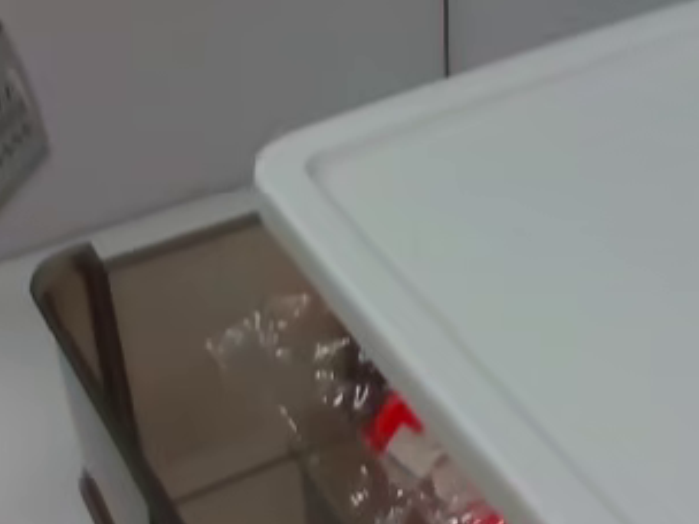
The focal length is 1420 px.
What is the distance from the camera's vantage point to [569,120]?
0.397m

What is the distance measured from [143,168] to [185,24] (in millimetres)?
91

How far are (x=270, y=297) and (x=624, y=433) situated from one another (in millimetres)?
154

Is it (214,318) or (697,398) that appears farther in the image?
(214,318)

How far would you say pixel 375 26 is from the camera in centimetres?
80.1

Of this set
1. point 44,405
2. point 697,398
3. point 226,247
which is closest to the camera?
point 697,398

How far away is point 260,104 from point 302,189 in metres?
0.431

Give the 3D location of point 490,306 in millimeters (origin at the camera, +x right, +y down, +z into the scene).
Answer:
(33, 11, 340)

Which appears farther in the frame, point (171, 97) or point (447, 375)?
point (171, 97)

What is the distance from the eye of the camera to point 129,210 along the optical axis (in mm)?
810

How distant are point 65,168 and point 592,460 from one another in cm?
52.2

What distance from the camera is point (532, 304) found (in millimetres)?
340

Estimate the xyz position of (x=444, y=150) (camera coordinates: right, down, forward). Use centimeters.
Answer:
(2.6, -3.0, 39.0)

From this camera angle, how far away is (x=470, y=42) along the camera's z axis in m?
0.818

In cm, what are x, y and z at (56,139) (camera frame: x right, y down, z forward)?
(-15.7, -6.6, 75.8)

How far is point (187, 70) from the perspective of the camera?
2.513ft

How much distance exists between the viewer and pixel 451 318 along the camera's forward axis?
337mm

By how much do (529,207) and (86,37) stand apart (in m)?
0.414

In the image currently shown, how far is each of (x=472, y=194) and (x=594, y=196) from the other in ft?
0.100

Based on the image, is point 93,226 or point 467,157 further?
point 93,226

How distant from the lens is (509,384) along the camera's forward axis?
31.9 cm

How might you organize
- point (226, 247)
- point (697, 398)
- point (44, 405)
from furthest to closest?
point (44, 405) → point (226, 247) → point (697, 398)

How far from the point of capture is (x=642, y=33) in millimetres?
442
